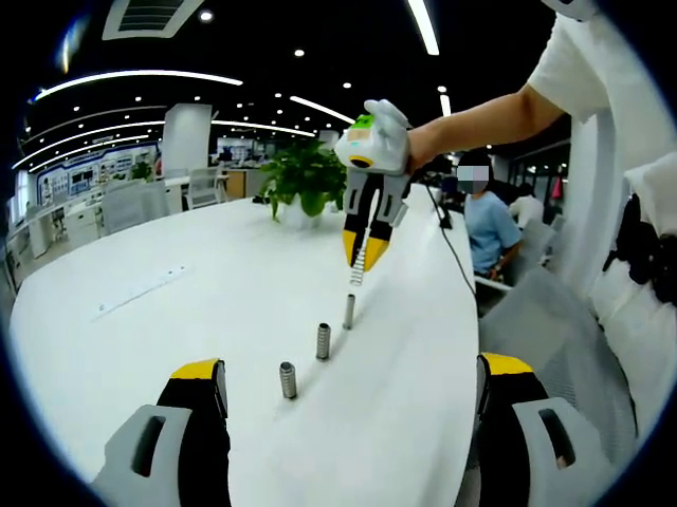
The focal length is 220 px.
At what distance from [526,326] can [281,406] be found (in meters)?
0.362

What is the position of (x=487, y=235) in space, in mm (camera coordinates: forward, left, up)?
(1078, -784, 121)

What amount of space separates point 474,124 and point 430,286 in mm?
355

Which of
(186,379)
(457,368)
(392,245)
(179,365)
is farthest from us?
(392,245)

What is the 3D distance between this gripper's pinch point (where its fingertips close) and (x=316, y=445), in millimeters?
140

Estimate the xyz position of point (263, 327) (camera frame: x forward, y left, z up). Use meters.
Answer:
(0.310, 0.126, -0.108)

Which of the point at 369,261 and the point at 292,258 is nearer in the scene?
the point at 369,261

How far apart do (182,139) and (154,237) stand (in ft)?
17.546

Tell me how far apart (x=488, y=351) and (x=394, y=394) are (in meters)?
0.199

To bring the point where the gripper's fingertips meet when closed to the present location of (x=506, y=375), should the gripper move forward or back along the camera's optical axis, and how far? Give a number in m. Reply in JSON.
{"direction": "back", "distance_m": 0.049}

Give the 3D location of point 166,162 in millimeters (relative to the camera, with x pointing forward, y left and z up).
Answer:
(3605, 4224, 2209)

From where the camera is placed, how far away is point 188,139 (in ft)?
12.788

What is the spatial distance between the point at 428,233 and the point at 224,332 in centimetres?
82.0

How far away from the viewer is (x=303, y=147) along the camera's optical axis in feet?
2.243

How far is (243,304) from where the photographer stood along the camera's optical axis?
35.3 cm

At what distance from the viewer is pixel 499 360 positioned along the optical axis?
80 mm

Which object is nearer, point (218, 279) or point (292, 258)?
point (218, 279)

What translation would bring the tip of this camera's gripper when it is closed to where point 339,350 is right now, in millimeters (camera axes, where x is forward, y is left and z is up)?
(177, 15, -72)

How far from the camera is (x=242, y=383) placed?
0.702 ft

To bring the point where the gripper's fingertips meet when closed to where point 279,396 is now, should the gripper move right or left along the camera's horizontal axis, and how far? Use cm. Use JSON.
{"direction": "left", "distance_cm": 8.0}

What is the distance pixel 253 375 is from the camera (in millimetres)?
229

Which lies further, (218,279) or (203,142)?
(203,142)

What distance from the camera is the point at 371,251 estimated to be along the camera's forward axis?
0.279 meters

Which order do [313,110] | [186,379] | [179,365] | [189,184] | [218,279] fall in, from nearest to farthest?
1. [186,379]
2. [179,365]
3. [218,279]
4. [189,184]
5. [313,110]

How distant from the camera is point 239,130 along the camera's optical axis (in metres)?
5.195

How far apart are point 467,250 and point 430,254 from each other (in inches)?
7.94

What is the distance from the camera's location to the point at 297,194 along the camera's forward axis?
2.283 feet
